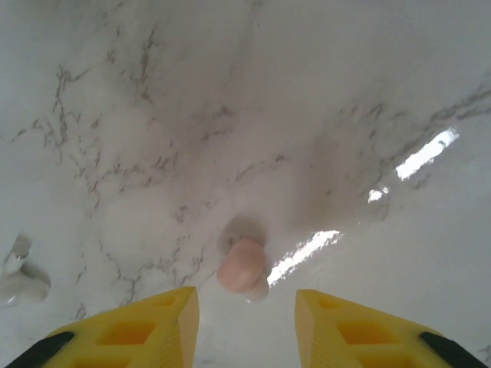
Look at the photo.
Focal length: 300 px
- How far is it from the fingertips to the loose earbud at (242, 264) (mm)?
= 16
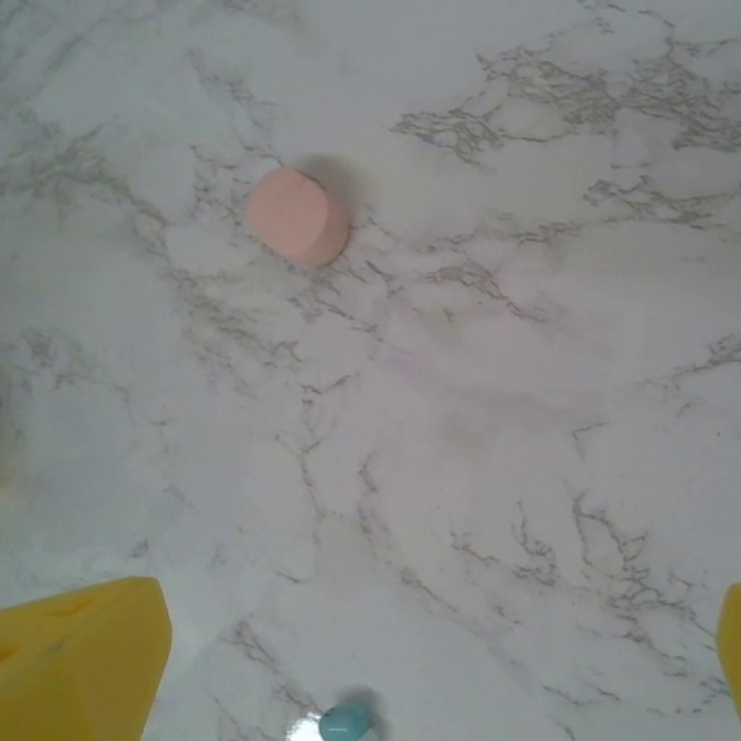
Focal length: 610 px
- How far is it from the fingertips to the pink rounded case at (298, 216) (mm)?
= 252
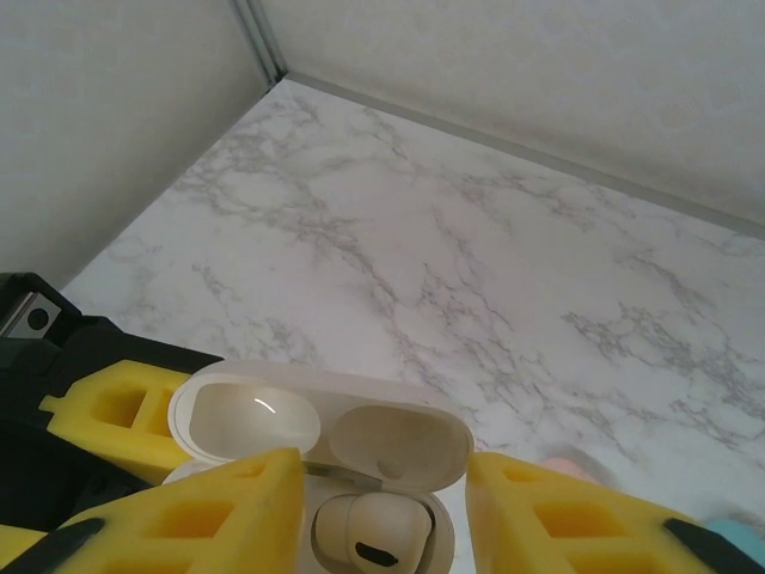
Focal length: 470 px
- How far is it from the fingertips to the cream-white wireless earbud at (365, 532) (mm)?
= 12
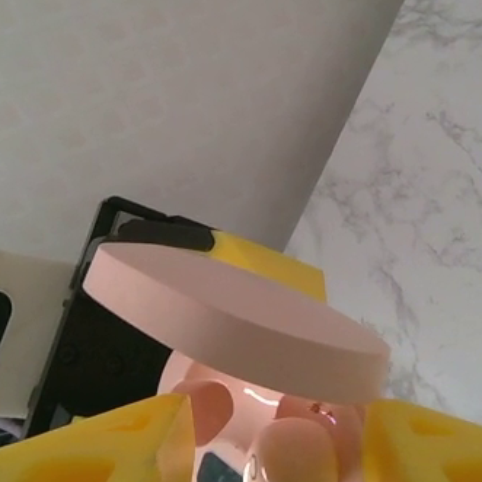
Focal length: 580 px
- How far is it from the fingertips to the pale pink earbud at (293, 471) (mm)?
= 9
